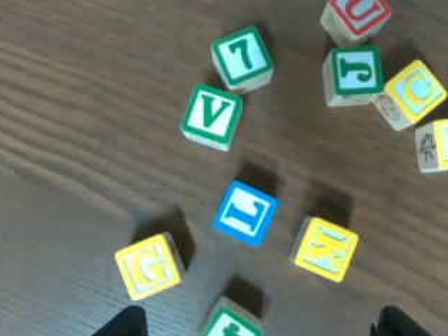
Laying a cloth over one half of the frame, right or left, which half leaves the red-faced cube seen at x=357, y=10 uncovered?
left
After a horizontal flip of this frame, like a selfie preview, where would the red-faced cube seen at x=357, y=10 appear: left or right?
left
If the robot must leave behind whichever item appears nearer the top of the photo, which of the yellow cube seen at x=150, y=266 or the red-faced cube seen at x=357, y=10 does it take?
the yellow cube
